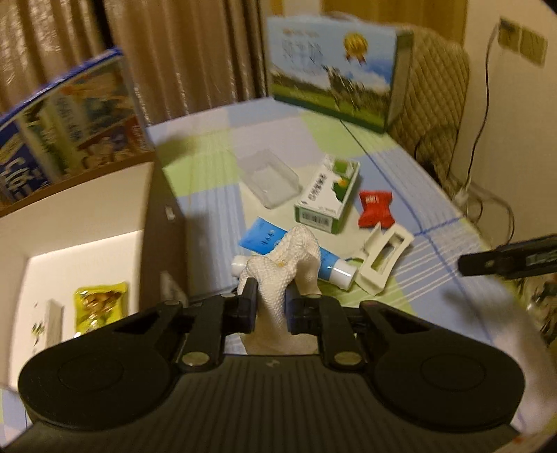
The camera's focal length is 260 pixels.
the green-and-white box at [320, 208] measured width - 5.5 cm
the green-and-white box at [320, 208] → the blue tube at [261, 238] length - 7.7 cm
